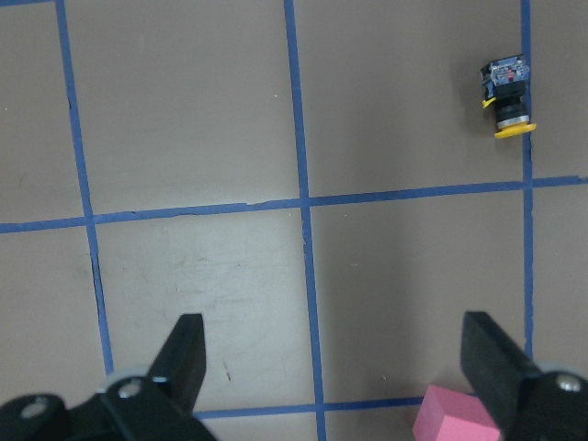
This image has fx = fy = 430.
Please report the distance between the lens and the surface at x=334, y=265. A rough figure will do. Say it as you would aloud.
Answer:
Forty-seven centimetres.
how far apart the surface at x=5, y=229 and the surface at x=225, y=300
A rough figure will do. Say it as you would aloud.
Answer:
Twenty-six centimetres.
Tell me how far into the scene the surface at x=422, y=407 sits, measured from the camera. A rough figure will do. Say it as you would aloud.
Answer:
Forty-nine centimetres.
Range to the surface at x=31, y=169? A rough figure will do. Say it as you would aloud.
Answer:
Forty-seven centimetres.
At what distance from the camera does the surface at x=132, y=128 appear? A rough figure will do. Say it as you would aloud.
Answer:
Forty-six centimetres.
